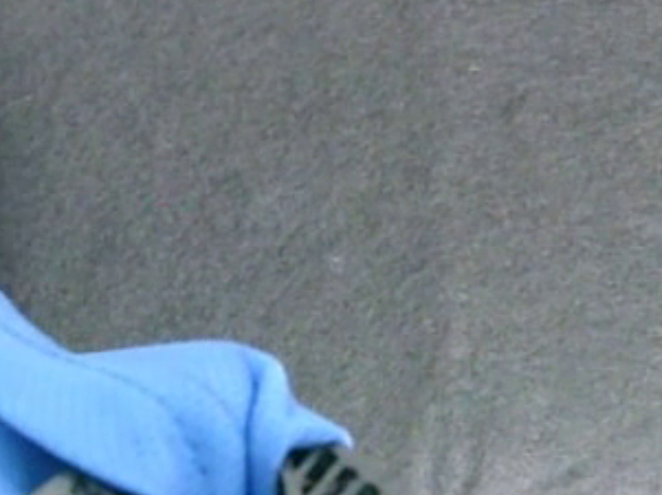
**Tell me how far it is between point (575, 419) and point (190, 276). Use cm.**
11.0 centimetres

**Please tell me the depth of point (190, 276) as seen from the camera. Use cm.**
26.8 centimetres

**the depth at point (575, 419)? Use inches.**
10.7 inches

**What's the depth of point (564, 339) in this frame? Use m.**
0.274 metres

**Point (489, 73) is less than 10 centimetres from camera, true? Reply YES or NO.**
NO

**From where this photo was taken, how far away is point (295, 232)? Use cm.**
27.1 centimetres

